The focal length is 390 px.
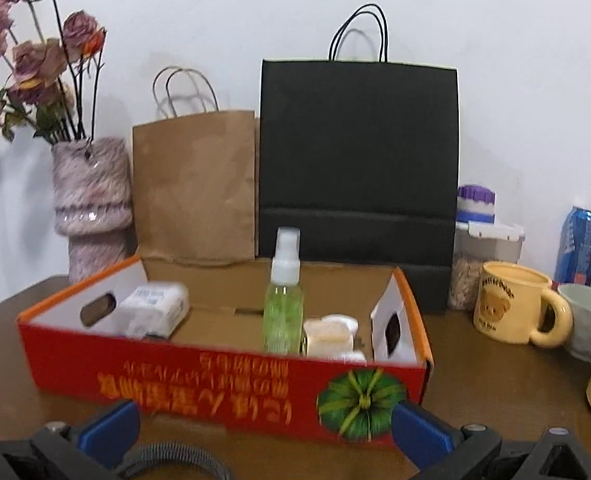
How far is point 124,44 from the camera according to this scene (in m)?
0.580

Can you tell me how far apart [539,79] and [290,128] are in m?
0.436

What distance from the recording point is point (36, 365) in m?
0.268

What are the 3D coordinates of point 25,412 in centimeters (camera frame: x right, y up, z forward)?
(-22.7, -13.5, 24.2)

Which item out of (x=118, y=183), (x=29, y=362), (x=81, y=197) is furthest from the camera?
(x=118, y=183)

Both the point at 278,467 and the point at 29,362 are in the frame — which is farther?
the point at 29,362

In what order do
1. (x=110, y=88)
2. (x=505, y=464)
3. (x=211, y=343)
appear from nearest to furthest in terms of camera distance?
1. (x=505, y=464)
2. (x=211, y=343)
3. (x=110, y=88)

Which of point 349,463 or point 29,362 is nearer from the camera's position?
point 349,463

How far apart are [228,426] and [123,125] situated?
1.817 ft

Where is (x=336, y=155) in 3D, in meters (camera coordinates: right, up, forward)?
(0.051, 0.106, 0.475)

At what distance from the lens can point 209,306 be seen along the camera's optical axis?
0.477 meters

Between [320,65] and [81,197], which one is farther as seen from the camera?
[81,197]

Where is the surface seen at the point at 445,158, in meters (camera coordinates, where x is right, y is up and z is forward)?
(0.186, 0.108, 0.453)

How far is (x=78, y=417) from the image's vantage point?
0.808 feet

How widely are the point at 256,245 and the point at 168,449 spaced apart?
14.35 inches

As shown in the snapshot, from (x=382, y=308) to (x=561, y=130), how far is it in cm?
46.3

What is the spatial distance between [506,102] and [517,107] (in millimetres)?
22

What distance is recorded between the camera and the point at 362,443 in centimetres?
23.4

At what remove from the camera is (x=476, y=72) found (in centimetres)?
53.0

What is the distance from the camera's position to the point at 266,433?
24.4cm

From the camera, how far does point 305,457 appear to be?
0.225 meters

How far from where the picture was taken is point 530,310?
0.387 metres

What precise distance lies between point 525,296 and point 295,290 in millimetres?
280
